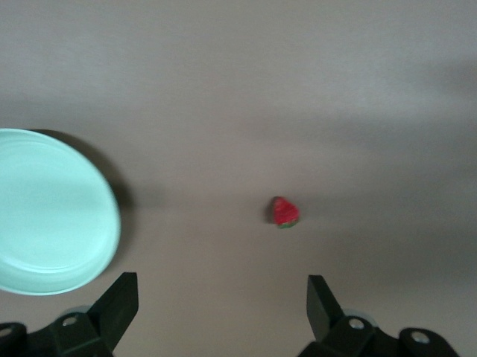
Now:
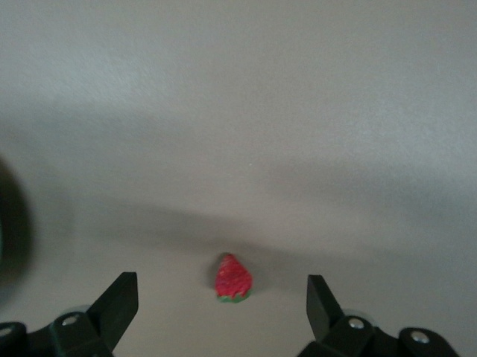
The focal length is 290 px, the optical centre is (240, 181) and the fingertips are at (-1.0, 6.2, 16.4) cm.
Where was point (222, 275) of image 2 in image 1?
[279, 210]
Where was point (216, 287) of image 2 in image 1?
[276, 219]
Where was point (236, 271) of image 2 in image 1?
[287, 206]
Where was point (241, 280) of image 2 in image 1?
[292, 211]
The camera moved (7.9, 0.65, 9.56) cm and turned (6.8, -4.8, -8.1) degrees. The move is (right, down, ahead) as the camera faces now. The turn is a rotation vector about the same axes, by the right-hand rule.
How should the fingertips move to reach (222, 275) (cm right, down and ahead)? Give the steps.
Same point in image 1: (279, 210)
Lens distortion: small
Corrected for the turn = (279, 210) rotated by (-6.8, 4.8, 8.1) degrees = (298, 253)
Parallax in x = 298 − 222 = 76 px
Pixels from centre = 298 − 240 = 58 px
Depth = (focal length × move right − pixels from centre × move ahead) / parallax = (290 × 7.9 − 58 × 9.56) / 76 = (2291 − 554.48) / 76 = 1736.52 / 76 = 22.8 cm
Right of the camera = (x − centre x) × depth / focal length = (222 − 240) × 22.8 / 290 = -1.4 cm
Down from the camera = (y − centre y) × depth / focal length = (275 − 181) × 22.8 / 290 = 7.4 cm
Offset = (right, down, depth) − fingertips = (-1.4, 7.4, 22.8) − (-1.0, 6.2, 16.4) = (-0.4, 1.2, 6.4) cm
If I closed now, would that point be between the fingertips? no
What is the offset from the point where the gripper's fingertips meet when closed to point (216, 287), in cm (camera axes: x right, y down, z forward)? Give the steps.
Same point in image 1: (276, 219)
Lens distortion: small
Corrected for the turn = (276, 219) rotated by (-6.8, 4.8, 8.1) degrees = (294, 262)
Parallax in x = 294 − 216 = 78 px
Pixels from centre = 294 − 240 = 54 px
Depth = (focal length × move right − pixels from centre × move ahead) / parallax = (290 × 7.9 − 54 × 9.56) / 78 = (2291 − 516.24) / 78 = 1774.76 / 78 = 22.8 cm
Right of the camera = (x − centre x) × depth / focal length = (216 − 240) × 22.8 / 290 = -1.9 cm
Down from the camera = (y − centre y) × depth / focal length = (287 − 181) × 22.8 / 290 = 8.3 cm
Offset = (right, down, depth) − fingertips = (-1.9, 8.3, 22.8) − (-1.0, 6.2, 16.4) = (-0.9, 2.1, 6.4) cm
If I closed now, would that point be between the fingertips? no
